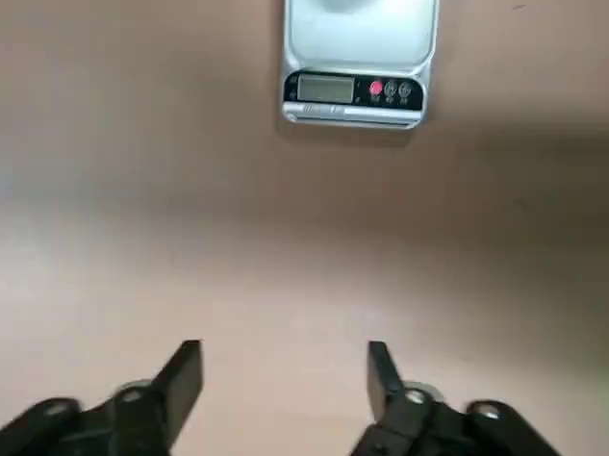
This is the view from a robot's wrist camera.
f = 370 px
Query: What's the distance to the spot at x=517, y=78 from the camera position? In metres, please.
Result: 0.394
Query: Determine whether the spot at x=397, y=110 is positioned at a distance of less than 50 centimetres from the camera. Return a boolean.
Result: true
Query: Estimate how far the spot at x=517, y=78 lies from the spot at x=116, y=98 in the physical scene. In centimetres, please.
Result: 42.3
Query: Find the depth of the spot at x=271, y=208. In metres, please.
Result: 0.412
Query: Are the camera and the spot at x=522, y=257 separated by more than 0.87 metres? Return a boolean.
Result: false
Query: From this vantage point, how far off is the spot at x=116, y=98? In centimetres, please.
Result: 39.1
